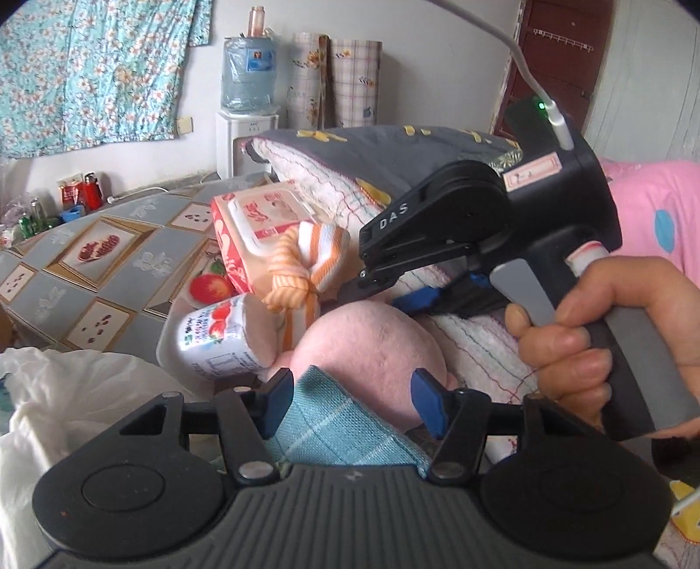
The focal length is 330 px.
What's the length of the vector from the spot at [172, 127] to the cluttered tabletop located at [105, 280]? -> approx. 4.6 feet
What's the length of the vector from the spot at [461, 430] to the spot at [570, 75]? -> approx. 8.5 feet
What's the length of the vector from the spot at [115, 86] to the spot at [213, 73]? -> approx. 1.6 feet
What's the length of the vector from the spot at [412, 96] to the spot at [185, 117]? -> approx. 4.2 feet
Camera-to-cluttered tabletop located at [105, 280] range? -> approx. 0.9 feet
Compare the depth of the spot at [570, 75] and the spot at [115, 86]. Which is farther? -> the spot at [570, 75]
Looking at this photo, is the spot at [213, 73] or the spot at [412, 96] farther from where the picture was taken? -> the spot at [412, 96]
